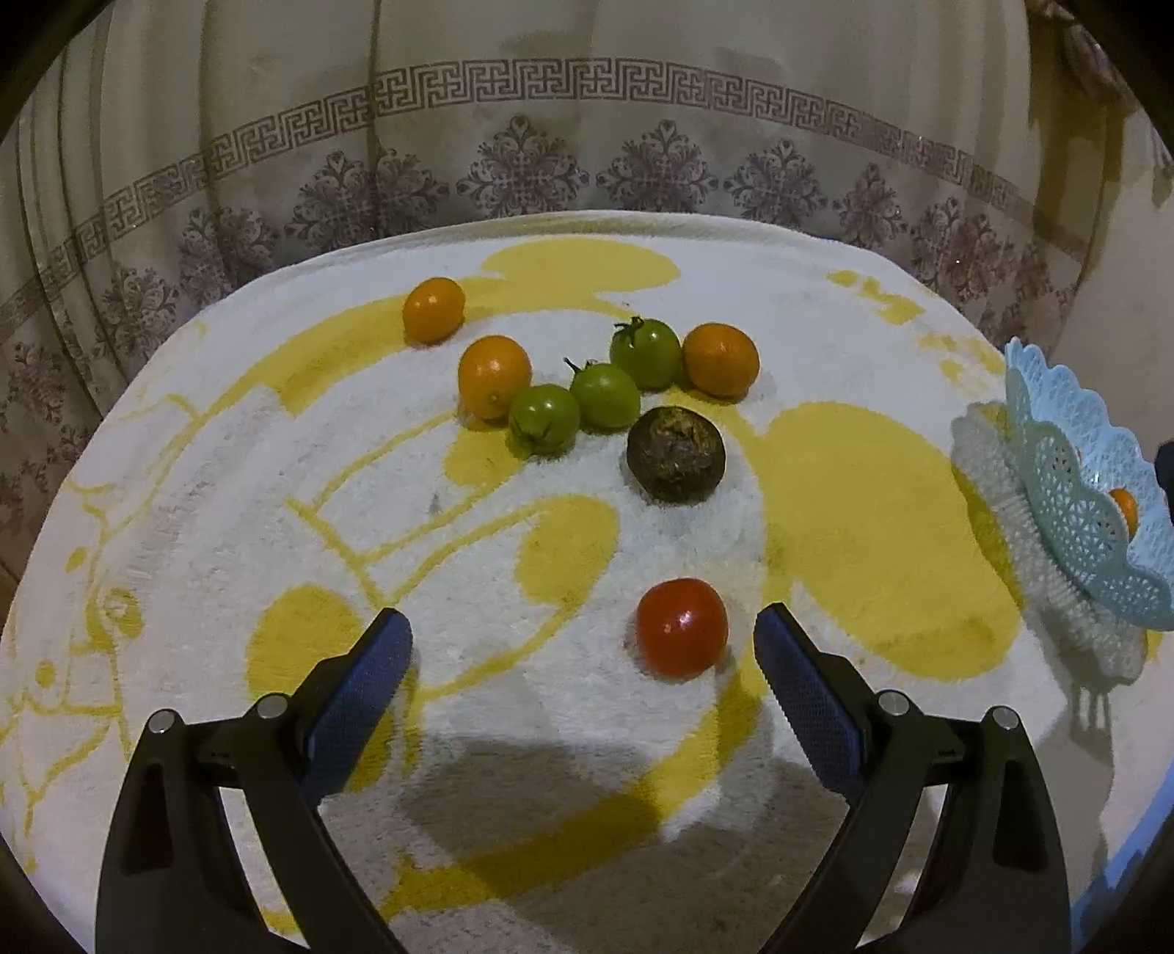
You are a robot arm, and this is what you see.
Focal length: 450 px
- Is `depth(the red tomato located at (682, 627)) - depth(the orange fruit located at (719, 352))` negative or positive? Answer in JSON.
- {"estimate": "negative"}
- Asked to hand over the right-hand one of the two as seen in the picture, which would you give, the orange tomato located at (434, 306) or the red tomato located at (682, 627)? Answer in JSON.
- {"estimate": "the red tomato"}
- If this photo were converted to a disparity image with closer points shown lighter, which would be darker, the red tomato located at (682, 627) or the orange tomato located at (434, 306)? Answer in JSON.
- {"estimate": "the orange tomato"}
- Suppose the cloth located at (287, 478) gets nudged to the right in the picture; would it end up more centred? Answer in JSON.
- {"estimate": "yes"}
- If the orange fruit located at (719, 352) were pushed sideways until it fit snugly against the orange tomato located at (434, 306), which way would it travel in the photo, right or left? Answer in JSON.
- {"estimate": "left"}
